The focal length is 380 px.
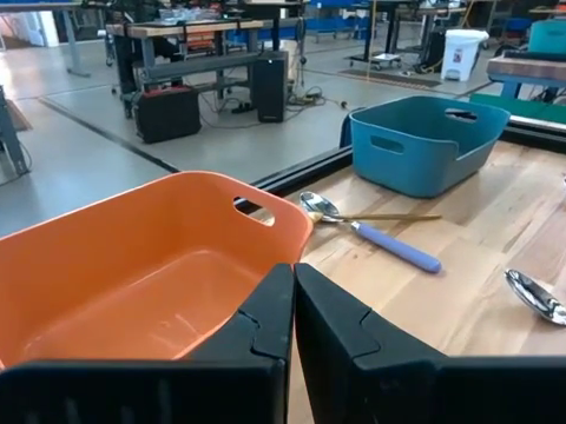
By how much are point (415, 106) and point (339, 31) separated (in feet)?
19.611

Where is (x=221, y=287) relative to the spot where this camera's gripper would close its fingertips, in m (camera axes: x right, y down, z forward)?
(-0.056, 0.045, 0.212)

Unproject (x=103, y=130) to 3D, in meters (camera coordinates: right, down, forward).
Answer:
(-1.657, -0.755, 3.417)

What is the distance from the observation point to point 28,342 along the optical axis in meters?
0.253

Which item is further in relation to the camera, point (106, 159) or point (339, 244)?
point (106, 159)

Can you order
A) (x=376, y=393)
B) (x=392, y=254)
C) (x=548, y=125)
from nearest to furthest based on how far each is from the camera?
(x=376, y=393) < (x=392, y=254) < (x=548, y=125)

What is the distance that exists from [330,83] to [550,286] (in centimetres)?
495.2

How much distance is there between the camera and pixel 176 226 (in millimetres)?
343

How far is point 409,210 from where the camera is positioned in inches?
17.88

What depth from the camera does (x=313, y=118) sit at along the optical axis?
3.779m

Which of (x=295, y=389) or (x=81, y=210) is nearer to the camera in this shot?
(x=295, y=389)

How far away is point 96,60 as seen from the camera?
5512 mm

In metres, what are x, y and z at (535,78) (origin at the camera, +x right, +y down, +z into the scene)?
(0.940, -0.499, 1.474)

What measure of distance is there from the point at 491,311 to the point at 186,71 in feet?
11.563

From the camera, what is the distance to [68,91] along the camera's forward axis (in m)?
4.618

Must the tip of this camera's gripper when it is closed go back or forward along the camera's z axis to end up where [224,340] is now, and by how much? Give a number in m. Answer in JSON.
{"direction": "back", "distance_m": 0.048}

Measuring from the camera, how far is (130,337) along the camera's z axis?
0.270 metres

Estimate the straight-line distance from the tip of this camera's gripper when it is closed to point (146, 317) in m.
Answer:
0.217

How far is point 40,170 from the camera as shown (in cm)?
263.8

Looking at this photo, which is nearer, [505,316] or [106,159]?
[505,316]

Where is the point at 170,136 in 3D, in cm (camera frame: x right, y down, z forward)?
(-96.5, -65.0, 321.8)

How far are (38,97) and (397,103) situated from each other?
495.1 cm

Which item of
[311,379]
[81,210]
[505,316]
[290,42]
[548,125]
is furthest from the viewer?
[290,42]

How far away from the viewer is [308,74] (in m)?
5.305

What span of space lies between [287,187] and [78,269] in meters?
0.263

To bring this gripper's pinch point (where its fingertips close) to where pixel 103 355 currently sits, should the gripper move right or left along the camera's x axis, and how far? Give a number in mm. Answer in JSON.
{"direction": "left", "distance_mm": 128}

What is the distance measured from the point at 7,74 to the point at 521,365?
6.098 m
